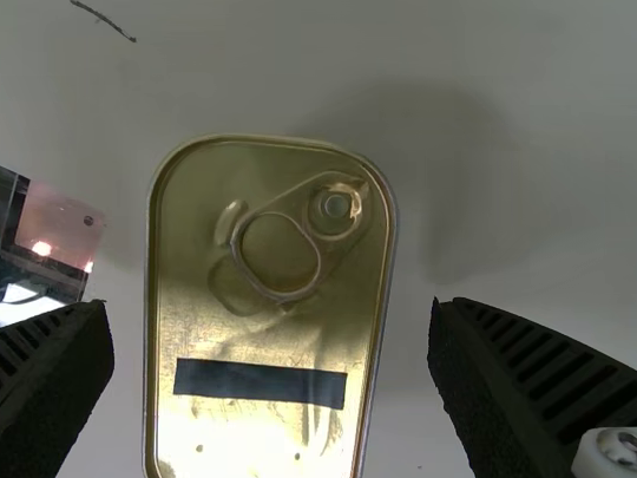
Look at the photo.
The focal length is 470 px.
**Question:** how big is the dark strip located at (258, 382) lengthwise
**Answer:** around 1.7 in

